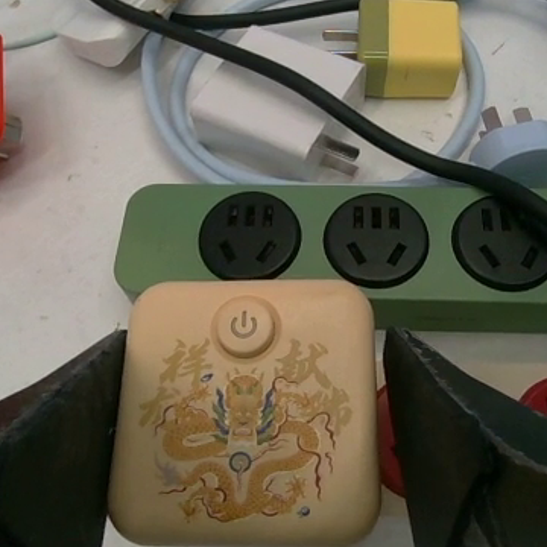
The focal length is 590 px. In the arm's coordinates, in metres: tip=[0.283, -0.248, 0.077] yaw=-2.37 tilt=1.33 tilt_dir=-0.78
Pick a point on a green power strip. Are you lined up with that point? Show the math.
Green power strip: at (442, 298)
Going straight down, the gripper lands at: (262, 339)
Error right in the image: about 0.053 m
Error up in the image: about 0.028 m
Image right, in the arm's axes = (cos(yaw), sin(yaw)) = (cos(-2.37), sin(-2.37)) = (-0.717, -0.697)
Image up, in the arm's axes = (-sin(yaw), cos(yaw)) = (0.697, -0.717)
Move = error right * image right + error up * image up = 0.053 * (-0.717, -0.697) + 0.028 * (0.697, -0.717) = (-0.018, -0.057) m
Target = tip + move = (0.283, -0.248) + (-0.018, -0.057) = (0.265, -0.305) m
Length of the move = sqrt((-0.018)^2 + (-0.057)^2) = 0.060 m
Lined up (within 0.02 m)? 0.060 >= 0.02, so no
